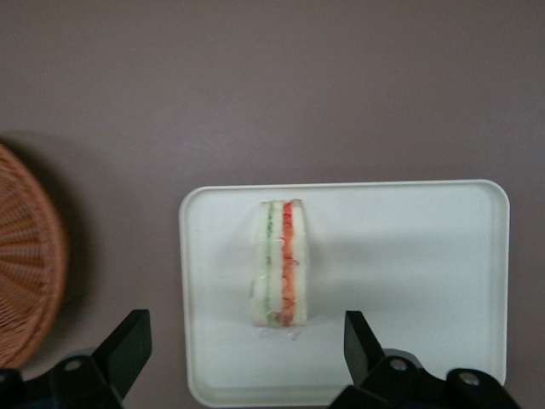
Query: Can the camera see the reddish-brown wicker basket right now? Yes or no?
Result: Yes.
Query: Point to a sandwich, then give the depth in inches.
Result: <280, 265>, 12.7 inches
